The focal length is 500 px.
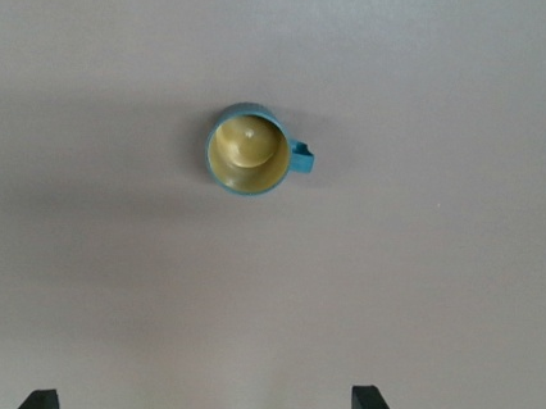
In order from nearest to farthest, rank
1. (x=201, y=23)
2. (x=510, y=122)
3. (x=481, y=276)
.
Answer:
1. (x=201, y=23)
2. (x=510, y=122)
3. (x=481, y=276)

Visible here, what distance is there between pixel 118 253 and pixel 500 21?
49.5 cm

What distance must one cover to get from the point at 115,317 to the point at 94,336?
4.3 centimetres

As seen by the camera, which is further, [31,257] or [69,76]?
[31,257]

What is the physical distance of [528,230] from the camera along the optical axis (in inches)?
24.00

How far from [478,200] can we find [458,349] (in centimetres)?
20.5

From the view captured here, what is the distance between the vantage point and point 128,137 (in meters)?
0.550

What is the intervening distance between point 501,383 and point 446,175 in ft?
1.026

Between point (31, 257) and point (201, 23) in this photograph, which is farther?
point (31, 257)

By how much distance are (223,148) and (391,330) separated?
32.0cm

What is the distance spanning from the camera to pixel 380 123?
55.9cm

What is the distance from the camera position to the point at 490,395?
2.253 ft

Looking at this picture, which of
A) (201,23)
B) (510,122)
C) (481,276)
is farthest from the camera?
(481,276)

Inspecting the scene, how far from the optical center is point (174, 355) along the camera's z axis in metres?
0.644

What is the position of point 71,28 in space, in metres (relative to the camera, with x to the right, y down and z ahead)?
(-0.212, -0.185, 0.510)

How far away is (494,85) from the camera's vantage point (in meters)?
0.552

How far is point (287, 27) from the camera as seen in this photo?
0.522m

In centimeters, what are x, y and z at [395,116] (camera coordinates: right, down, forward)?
(13.4, -9.7, 55.7)

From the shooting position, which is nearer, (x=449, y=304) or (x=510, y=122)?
(x=510, y=122)

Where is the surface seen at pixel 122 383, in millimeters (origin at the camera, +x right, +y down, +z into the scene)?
(-205, 245, 656)

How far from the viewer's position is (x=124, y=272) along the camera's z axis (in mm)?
602

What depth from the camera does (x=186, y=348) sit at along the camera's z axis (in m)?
0.642
